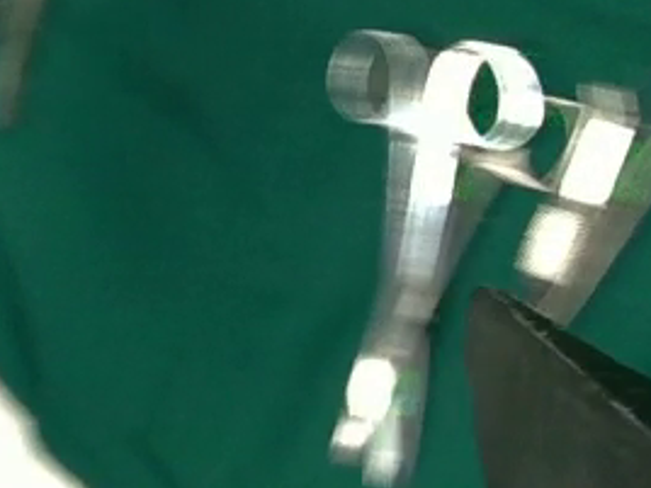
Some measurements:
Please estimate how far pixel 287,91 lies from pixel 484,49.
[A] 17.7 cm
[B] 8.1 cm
B
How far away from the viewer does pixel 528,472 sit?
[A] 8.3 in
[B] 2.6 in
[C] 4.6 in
C
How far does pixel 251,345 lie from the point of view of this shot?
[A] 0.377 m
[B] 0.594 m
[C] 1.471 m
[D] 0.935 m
A
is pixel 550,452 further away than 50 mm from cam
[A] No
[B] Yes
B
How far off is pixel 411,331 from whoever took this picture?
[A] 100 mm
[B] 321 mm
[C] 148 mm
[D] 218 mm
B
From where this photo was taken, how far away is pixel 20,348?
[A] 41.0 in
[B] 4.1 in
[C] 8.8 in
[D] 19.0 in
D
